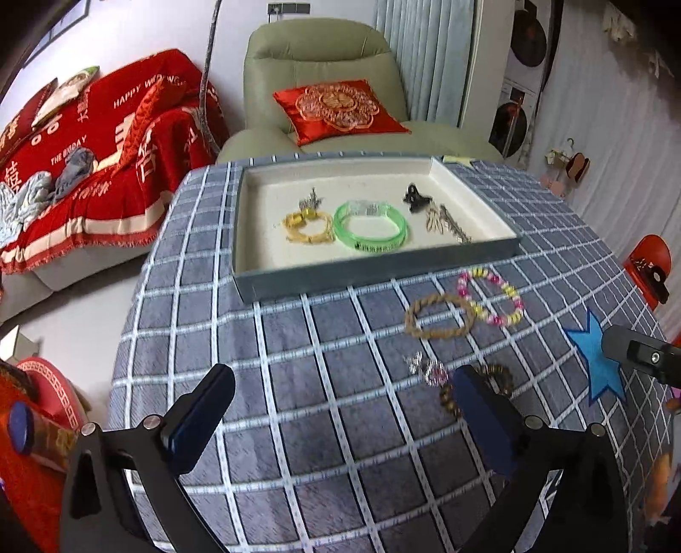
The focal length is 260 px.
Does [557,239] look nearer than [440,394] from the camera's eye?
No

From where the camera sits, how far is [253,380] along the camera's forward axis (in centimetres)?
16.5

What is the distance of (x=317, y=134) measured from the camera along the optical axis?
75.2cm

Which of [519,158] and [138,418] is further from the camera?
[519,158]

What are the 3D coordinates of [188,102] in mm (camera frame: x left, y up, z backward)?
(678, 826, -773)

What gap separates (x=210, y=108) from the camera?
923mm

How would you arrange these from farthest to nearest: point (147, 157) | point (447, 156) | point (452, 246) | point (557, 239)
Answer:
point (147, 157) > point (447, 156) > point (557, 239) > point (452, 246)

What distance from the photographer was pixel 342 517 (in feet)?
0.360

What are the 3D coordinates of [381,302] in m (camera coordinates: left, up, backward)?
(-0.031, -0.009, -0.213)

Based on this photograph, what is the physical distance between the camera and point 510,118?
115.3 cm

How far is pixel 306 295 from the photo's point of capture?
214mm

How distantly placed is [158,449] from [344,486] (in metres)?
0.113

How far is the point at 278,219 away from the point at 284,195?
5.7 cm

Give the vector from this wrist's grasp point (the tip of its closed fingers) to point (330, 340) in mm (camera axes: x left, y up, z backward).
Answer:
(9, -1, -57)

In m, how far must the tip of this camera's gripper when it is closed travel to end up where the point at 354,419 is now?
0.051

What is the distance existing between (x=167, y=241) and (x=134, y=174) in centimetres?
68.6

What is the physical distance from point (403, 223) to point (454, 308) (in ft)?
0.336

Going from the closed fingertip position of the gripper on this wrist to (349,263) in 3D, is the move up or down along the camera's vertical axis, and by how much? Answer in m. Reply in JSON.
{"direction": "up", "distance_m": 0.056}

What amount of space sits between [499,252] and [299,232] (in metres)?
0.214

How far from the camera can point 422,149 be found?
0.720 metres

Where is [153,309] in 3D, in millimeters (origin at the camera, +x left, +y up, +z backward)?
(171, -16, -191)

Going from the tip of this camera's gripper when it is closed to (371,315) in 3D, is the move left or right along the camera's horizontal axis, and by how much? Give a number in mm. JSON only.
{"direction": "right", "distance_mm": 22}

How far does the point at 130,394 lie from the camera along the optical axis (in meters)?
0.140

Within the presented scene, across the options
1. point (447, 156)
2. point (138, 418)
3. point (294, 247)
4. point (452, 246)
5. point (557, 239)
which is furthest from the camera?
point (447, 156)

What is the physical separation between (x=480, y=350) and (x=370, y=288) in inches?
4.19

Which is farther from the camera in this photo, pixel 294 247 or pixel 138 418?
pixel 294 247

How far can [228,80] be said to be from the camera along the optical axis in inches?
40.10
